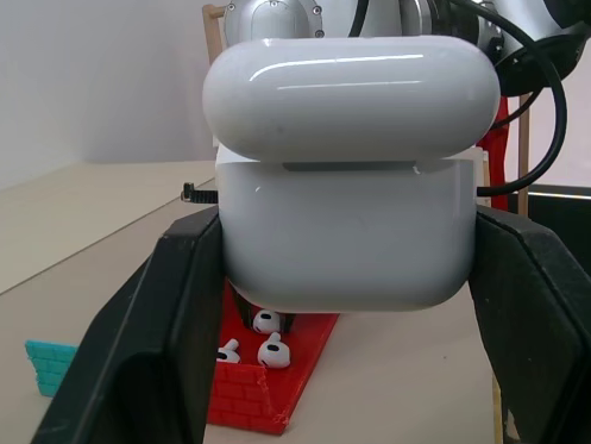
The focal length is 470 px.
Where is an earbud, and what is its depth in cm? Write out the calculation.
Pixel: (272, 352)
Edge pixels: (264, 343), (286, 365)
Apparent size = sqrt((286 - 264)**2 + (365 - 343)**2) = 31 px
Actual size ~ 1.7 cm
Distance = focal length * actual size / apparent size = 470 * 1.7 / 31 = 25.8 cm
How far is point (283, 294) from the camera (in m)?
0.088
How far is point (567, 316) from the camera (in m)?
0.061
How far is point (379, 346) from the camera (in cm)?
25.7
